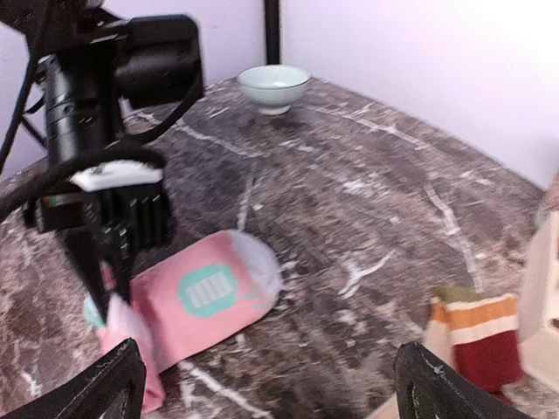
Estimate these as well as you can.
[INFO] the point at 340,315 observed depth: 216 mm
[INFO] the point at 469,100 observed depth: 391 mm
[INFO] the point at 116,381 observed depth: 74 mm
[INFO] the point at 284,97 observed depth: 414 mm
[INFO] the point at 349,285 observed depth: 235 mm
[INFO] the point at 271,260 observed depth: 248 mm
